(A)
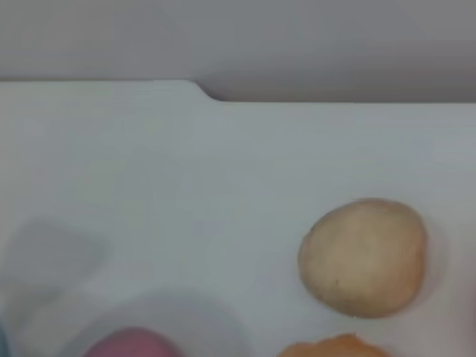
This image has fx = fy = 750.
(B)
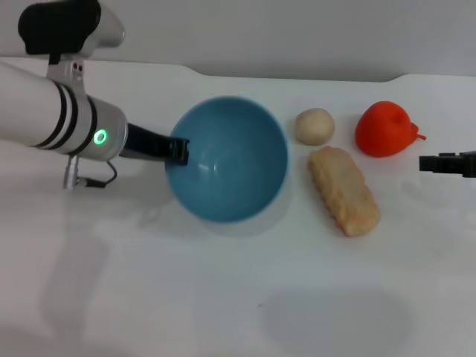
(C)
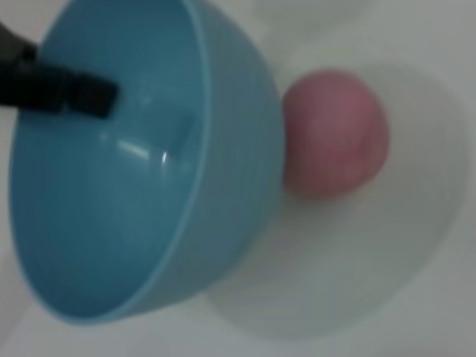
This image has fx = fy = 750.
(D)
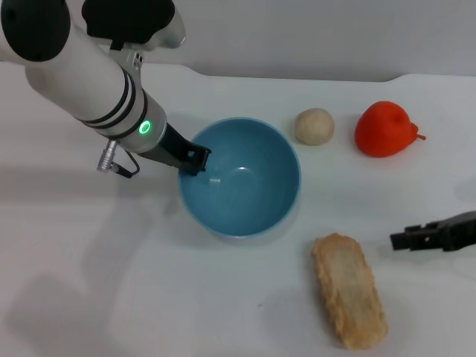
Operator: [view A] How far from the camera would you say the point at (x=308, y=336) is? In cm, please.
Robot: approx. 38.0cm
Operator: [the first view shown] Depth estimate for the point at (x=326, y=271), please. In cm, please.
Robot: approx. 36.0cm
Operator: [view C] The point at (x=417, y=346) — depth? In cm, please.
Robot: approx. 30.7cm
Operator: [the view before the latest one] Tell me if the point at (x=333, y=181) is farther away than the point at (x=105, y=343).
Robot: no
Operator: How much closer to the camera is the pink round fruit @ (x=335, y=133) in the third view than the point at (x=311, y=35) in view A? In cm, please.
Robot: 16.7cm
